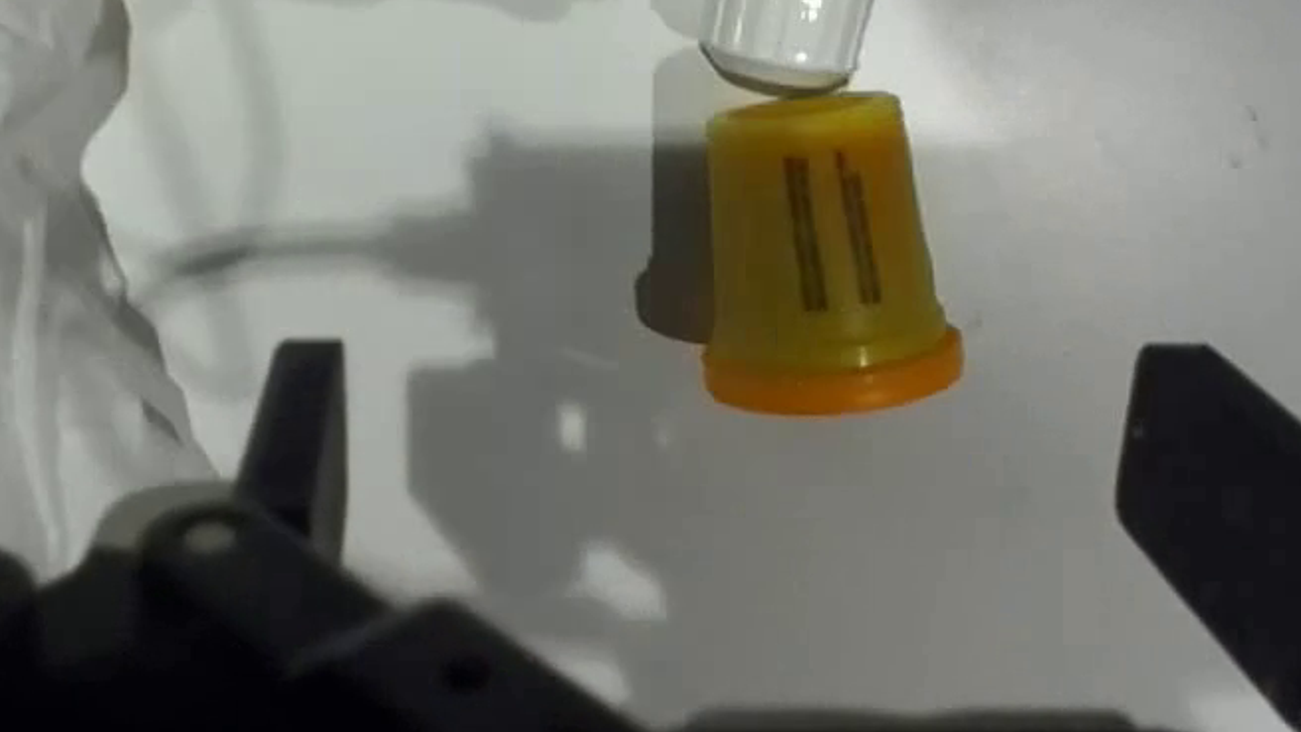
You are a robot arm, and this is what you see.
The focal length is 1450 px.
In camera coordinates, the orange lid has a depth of 27.7 centimetres.
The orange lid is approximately 4.2 centimetres in width.
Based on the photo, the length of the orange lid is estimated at 6.1 centimetres.
